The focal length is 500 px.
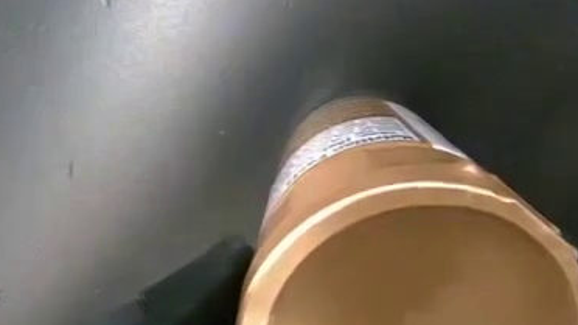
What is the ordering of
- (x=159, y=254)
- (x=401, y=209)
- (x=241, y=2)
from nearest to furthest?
1. (x=401, y=209)
2. (x=241, y=2)
3. (x=159, y=254)

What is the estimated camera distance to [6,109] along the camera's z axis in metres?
0.18

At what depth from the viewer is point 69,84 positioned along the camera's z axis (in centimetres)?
18.2

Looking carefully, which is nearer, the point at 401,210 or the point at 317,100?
the point at 401,210

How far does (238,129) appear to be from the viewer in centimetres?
18.4

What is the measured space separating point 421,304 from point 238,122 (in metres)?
0.12

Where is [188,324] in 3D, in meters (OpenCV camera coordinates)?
(-0.013, 0.022, 0.070)

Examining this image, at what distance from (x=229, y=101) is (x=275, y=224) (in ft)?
0.34

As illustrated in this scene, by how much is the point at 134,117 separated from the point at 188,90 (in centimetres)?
2.1

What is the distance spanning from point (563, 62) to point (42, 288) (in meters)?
0.21

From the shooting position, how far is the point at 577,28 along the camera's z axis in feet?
0.56

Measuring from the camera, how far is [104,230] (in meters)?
0.20

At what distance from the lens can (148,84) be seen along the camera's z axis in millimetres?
181

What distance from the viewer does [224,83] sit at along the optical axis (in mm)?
180

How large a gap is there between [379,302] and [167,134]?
0.12 m

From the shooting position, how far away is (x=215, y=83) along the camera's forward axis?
0.592 ft

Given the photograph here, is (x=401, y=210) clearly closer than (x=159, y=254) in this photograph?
Yes

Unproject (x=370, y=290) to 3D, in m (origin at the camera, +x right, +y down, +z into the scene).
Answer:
(0.013, 0.020, 0.079)

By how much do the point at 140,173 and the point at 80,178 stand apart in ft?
0.07

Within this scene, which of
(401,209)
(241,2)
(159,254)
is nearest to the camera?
(401,209)

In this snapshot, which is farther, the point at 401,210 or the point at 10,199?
the point at 10,199

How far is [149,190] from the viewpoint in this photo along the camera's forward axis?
0.626ft

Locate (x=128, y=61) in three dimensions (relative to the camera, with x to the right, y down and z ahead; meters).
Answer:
(-0.054, -0.034, 0.179)
